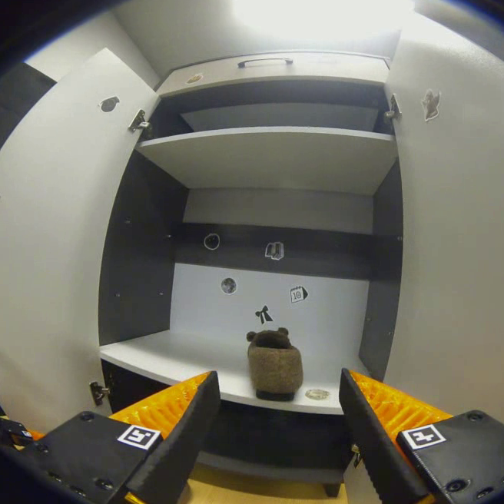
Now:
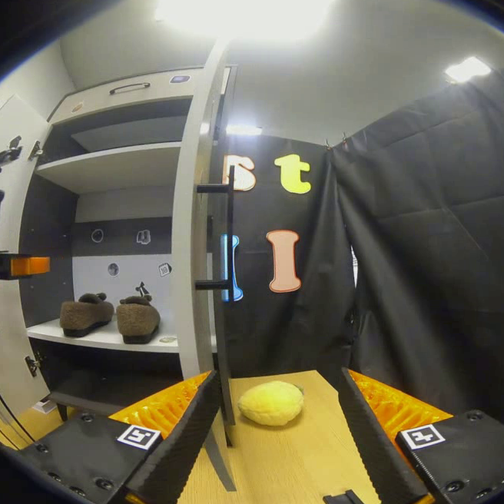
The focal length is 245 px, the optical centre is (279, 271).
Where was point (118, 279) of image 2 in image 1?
[234, 298]
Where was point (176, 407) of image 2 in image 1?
on the gripper
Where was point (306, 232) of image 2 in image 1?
hidden
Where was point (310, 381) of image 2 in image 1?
hidden
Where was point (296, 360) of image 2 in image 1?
hidden
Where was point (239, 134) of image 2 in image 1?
hidden
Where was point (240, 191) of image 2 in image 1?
hidden
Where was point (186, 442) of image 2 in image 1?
on the gripper
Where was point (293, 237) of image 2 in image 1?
hidden
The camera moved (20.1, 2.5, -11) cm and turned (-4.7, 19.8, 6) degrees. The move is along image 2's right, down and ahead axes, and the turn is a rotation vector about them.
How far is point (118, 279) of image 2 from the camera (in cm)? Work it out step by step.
Same point in image 1: (234, 298)
Lens distortion: too large to triangulate
Depth by eye ≈ 66.7 cm
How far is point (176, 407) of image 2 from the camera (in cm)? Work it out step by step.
Same point in image 1: it moves with the camera, so can't triangulate
Depth by eye ≈ 9.5 cm
